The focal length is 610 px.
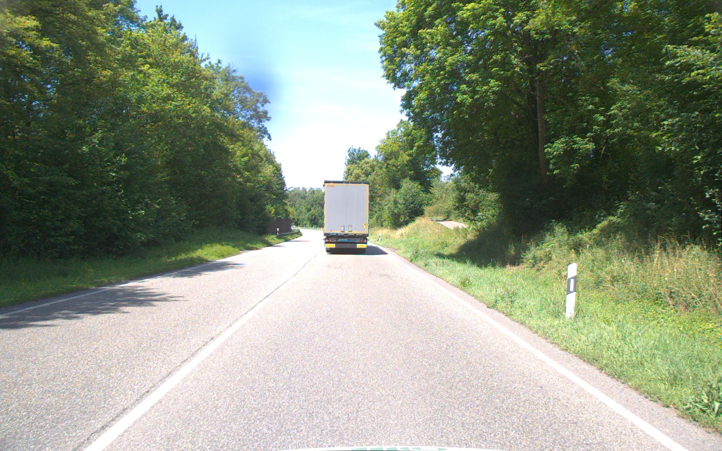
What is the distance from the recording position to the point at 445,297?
13.7 metres

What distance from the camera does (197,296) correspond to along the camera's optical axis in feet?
43.8

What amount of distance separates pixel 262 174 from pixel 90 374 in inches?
2427

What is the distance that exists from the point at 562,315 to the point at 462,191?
33745 mm

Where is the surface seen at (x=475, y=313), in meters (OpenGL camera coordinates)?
(1.98, -1.60, -11.10)

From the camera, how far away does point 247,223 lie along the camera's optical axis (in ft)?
206

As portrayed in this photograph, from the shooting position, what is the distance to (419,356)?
7.28 m

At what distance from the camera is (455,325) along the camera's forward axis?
380 inches

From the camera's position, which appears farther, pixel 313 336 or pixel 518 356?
pixel 313 336

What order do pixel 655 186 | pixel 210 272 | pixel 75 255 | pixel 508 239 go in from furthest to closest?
1. pixel 508 239
2. pixel 75 255
3. pixel 210 272
4. pixel 655 186

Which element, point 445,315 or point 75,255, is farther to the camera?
point 75,255

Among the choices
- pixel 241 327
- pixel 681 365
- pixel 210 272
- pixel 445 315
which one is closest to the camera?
pixel 681 365

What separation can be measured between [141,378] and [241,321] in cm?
371

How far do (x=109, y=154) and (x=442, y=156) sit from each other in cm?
1424

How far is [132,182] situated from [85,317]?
19.3m

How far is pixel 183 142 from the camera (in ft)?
126

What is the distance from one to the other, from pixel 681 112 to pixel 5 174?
810 inches

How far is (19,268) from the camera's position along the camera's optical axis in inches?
726

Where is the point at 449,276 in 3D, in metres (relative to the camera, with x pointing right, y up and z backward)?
(2.48, -1.55, -18.31)

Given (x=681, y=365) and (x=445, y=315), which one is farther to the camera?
(x=445, y=315)

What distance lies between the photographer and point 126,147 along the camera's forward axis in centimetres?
2826

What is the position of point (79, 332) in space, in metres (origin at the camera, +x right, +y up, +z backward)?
(-4.10, -1.51, -8.67)

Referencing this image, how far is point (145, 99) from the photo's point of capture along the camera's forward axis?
31060 millimetres
